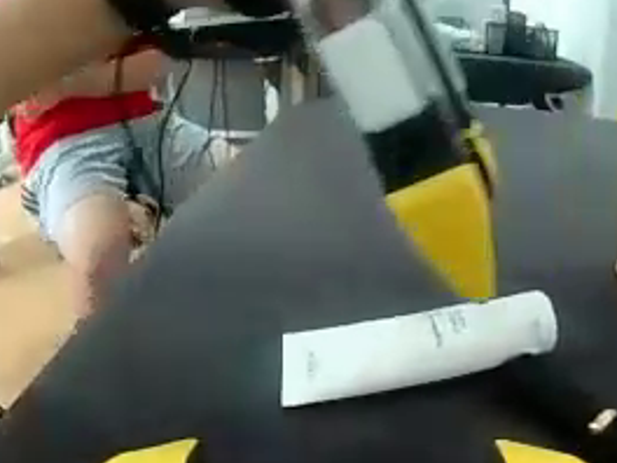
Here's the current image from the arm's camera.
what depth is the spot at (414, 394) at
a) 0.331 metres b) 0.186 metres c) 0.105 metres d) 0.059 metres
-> b)
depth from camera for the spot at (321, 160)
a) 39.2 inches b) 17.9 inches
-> b)
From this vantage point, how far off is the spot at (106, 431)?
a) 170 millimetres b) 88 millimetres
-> a)
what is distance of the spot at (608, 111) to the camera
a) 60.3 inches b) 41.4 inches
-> b)
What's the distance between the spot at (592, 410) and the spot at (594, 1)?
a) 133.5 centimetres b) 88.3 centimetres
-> a)
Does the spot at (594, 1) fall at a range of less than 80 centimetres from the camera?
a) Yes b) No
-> b)
